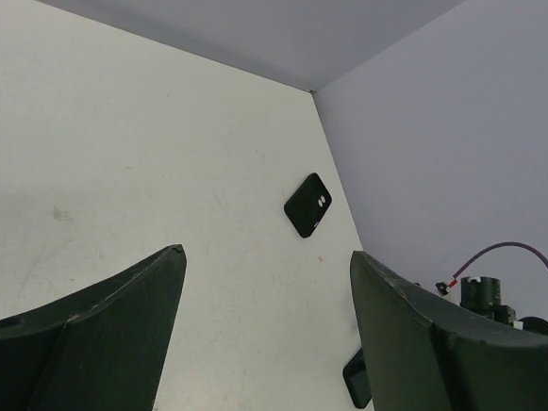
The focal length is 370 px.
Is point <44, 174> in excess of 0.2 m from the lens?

yep

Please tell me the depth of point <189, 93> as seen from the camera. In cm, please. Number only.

56.9

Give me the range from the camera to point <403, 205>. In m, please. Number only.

0.821

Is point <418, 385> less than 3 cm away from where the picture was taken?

nope

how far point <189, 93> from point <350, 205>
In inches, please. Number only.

19.1

